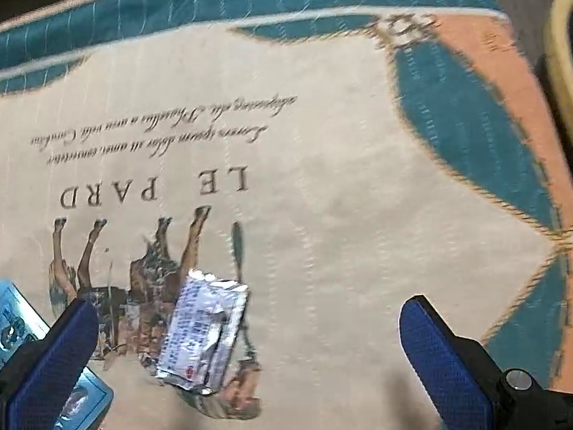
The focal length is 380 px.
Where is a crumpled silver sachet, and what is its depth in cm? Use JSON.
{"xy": [200, 331], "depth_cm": 16.9}
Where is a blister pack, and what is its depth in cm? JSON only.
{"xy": [8, 332], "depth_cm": 17.5}
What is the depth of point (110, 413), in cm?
16.6
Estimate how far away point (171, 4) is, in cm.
23.3
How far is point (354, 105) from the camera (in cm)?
19.9
